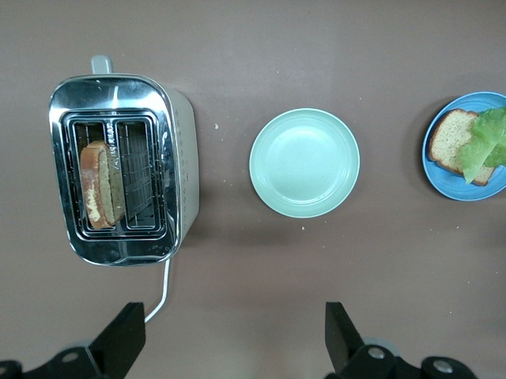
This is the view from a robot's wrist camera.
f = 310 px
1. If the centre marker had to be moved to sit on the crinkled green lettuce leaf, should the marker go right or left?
right
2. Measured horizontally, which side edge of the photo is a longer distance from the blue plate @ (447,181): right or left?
left
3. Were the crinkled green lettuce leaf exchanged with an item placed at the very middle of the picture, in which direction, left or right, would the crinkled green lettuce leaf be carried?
left
